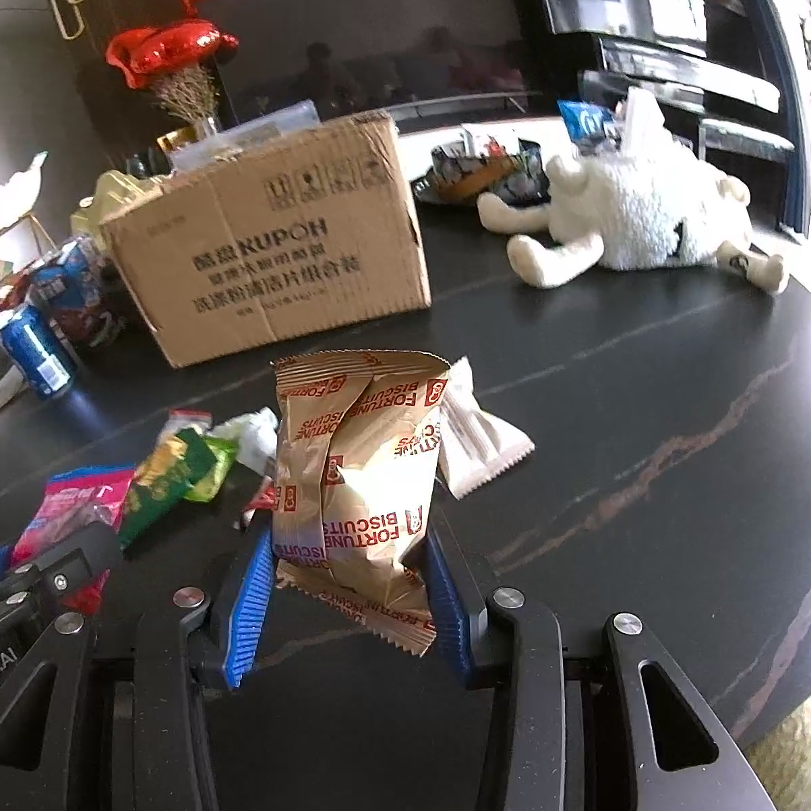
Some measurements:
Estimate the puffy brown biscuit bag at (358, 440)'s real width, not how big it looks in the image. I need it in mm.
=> 39
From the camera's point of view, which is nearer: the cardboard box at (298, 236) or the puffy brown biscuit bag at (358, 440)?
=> puffy brown biscuit bag
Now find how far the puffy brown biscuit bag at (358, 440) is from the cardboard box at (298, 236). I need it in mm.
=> 216
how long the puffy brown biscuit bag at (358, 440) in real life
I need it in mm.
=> 74
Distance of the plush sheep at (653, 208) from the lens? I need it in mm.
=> 253
